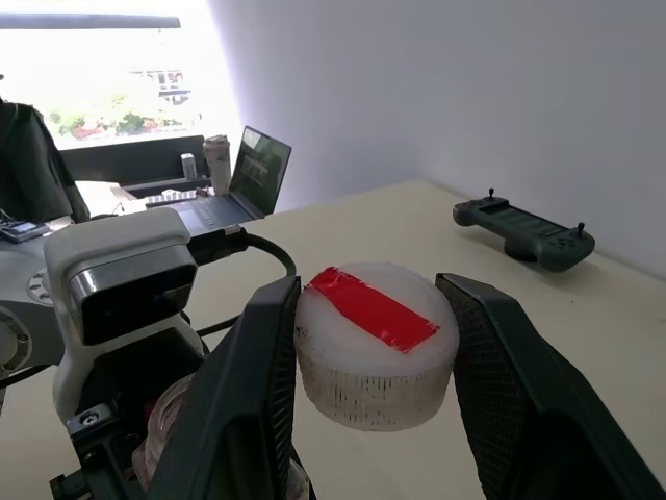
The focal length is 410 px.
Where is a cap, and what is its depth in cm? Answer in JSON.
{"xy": [377, 345], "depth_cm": 8.2}
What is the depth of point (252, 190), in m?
1.14
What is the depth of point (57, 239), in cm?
13.5
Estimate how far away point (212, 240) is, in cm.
16.5
